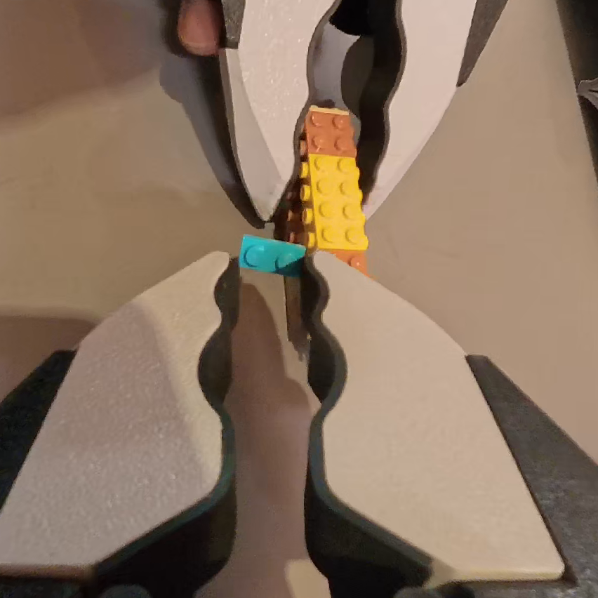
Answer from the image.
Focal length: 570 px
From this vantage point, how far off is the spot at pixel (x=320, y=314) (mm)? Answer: approx. 105 millimeters
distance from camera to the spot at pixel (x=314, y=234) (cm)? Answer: approx. 17.5 centimeters
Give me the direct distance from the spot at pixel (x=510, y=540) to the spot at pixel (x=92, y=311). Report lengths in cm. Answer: approx. 14.1 centimeters
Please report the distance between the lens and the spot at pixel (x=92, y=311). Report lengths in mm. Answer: approx. 173 millimeters
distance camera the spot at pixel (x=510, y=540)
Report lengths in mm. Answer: approx. 68 millimeters
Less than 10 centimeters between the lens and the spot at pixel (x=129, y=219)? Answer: no
